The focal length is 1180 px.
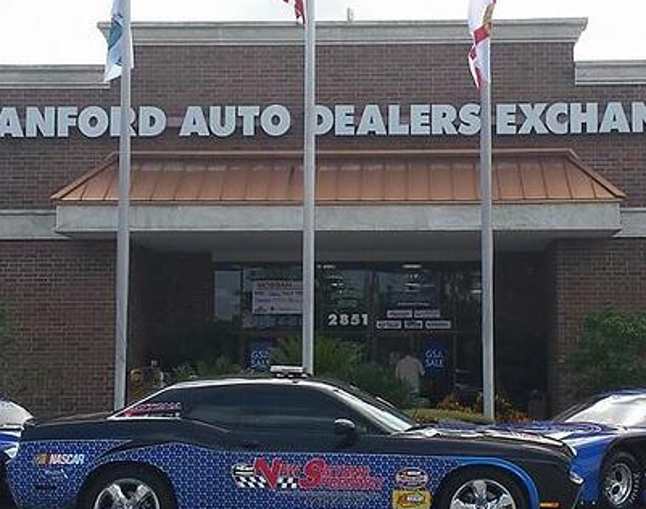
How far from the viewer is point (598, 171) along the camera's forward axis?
22.8 meters

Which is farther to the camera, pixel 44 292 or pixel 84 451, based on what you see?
pixel 44 292

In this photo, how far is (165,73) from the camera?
2359cm

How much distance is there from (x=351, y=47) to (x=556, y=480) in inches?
585

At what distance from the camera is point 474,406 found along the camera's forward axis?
75.2 feet

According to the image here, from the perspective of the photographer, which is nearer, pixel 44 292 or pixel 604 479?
pixel 604 479

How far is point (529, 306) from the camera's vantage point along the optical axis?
23930 mm

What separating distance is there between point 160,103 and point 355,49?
4.04 m

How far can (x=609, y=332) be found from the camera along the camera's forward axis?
19696 millimetres

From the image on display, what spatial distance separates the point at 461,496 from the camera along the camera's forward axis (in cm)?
991

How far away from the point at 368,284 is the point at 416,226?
12.6ft

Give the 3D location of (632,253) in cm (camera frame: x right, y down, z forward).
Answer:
(575, -2, 2196)

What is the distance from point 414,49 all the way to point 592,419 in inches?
449

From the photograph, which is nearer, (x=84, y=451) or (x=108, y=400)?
(x=84, y=451)

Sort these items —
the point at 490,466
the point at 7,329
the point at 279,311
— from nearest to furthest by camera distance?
the point at 490,466
the point at 7,329
the point at 279,311

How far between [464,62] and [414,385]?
652cm

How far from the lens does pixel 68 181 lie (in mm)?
23315

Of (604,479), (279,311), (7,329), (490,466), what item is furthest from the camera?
(279,311)

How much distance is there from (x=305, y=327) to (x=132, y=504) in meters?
7.30

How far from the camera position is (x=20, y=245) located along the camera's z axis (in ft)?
74.3

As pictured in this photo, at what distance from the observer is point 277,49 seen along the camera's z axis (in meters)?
23.6

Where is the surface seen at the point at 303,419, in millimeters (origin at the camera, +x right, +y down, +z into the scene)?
(-168, 1433, 10297)

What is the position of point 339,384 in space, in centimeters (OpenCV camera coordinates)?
(15, 120, 1098)
